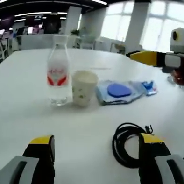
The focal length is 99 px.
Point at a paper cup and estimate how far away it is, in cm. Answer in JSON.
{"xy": [84, 87], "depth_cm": 23.1}
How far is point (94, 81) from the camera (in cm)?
25.0
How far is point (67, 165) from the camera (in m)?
0.14
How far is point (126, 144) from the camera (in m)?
0.19
